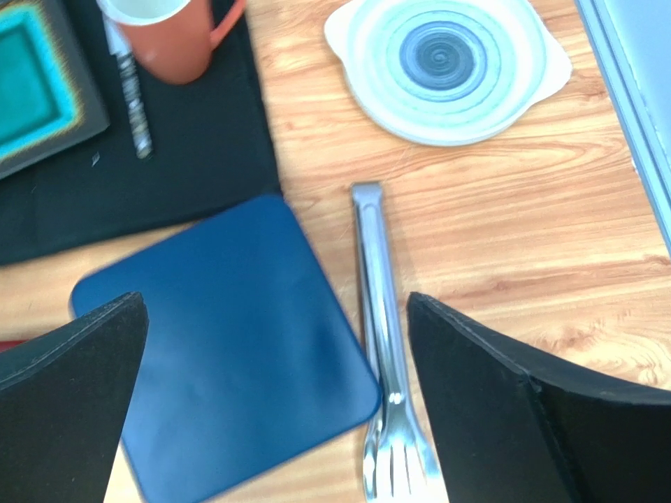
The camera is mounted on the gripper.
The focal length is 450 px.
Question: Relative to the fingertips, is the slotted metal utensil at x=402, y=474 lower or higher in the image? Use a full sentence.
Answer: In the image, the slotted metal utensil at x=402, y=474 appears lower than the fingertips.

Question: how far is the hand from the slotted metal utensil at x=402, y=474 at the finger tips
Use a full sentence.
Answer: The straight-line distance between the gripper tips and the slotted metal utensil at x=402, y=474 is 10.1 inches.

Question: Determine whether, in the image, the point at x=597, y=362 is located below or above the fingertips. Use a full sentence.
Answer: The point at x=597, y=362 appears below the fingertips in the image.

